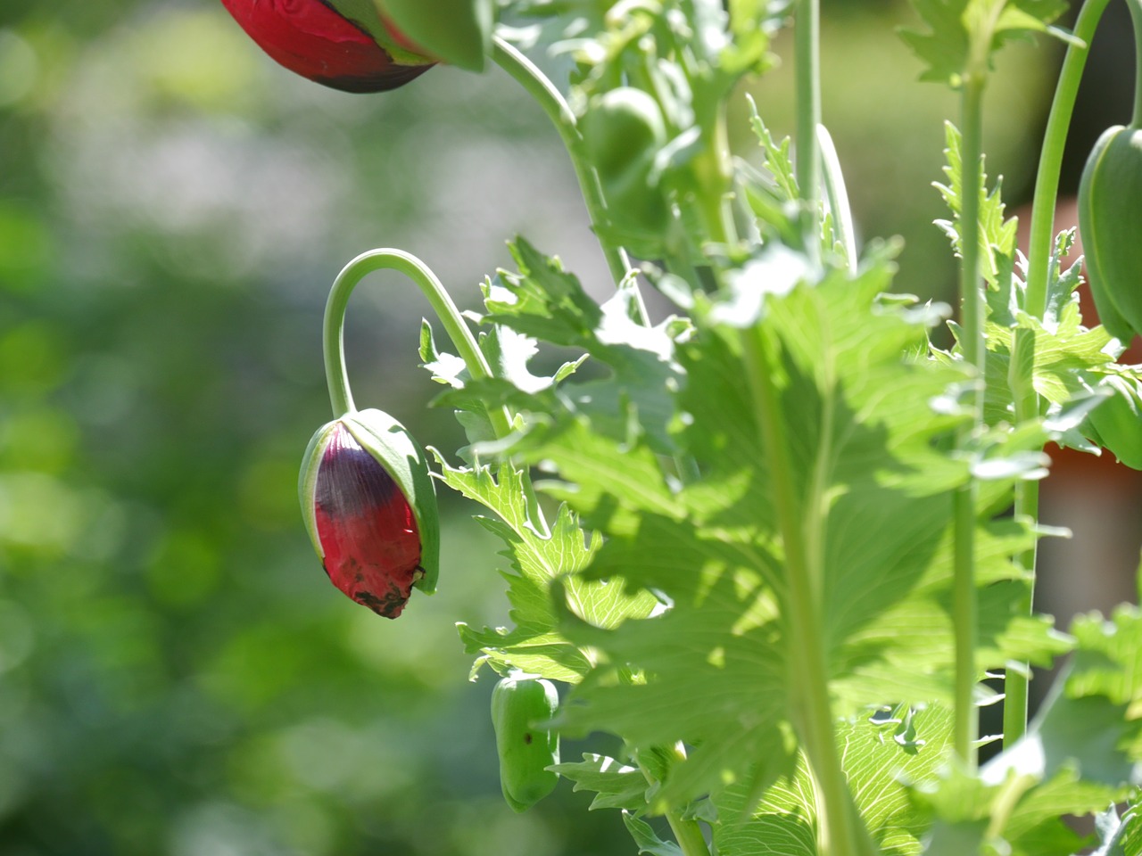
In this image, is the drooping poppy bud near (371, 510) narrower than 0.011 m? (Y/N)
N
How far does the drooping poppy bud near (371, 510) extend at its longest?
0.035 m
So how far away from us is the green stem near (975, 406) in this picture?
0.263 m
